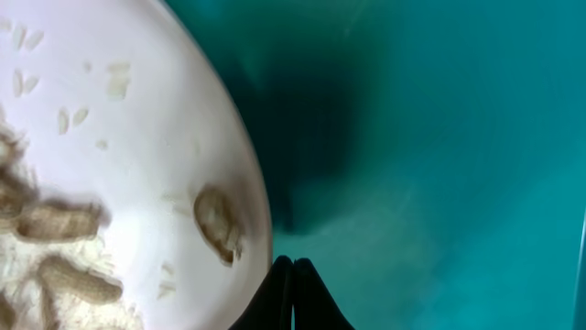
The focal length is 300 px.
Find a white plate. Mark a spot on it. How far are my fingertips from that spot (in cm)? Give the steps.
Where the fingertips would meet: at (291, 271), depth ≈ 9.5 cm
White plate: at (171, 129), depth ≈ 9.0 cm
Forward = object depth − fingertip depth = 9.0 − 9.5 = -0.5 cm
Right of the fingertips ≈ -3.6 cm
Down from the fingertips ≈ -4.5 cm
Total distance = √(forward² + right² + down²) = √((-0.5)² + (-3.6)² + (-4.5)²) = 5.8 cm
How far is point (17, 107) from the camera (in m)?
0.087
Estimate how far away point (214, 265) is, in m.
0.101
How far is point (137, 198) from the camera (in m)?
0.095
